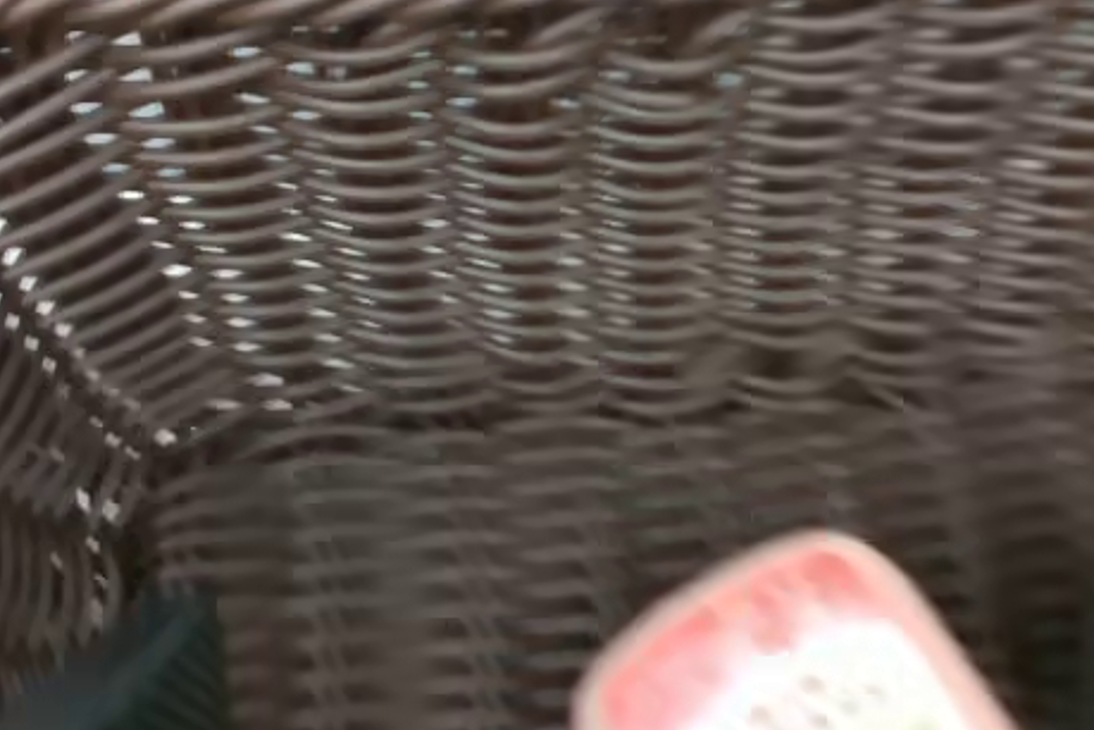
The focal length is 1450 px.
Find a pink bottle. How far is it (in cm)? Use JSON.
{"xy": [792, 704], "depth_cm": 19.1}
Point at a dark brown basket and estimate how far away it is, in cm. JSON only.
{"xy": [411, 280], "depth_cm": 22.7}
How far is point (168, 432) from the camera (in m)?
0.246
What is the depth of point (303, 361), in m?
0.244
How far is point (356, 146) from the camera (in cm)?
20.1
